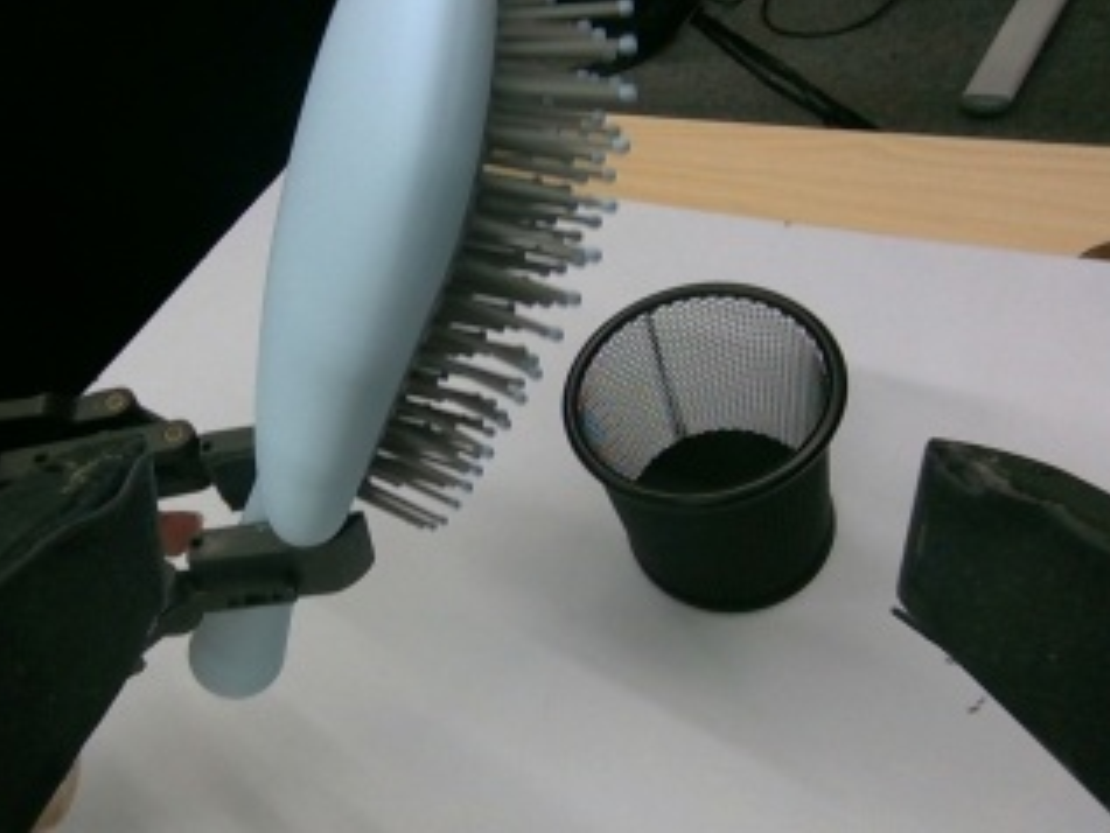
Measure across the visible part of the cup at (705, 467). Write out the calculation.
Real span ~ 12.4 cm
Edge pixels: (705, 285), (705, 607)
Span in pixels = 607 - 285 = 322 px
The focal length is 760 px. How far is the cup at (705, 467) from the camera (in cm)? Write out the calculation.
Distance = focal length * real span / span in pixels = 760 * 12.4 / 322 = 29.3 cm
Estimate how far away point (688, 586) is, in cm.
29.2
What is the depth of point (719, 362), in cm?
29.8
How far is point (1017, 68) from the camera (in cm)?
118.2
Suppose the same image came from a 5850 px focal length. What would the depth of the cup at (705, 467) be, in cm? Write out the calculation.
Distance = focal length * real span / span in pixels = 5850 * 12.4 / 322 = 225.3 cm
